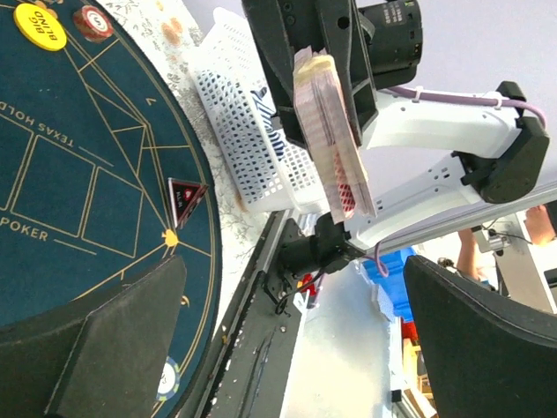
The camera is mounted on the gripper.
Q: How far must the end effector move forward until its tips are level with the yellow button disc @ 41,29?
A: 32.6 cm.
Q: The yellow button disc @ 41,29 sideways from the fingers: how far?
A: 27.7 cm left.
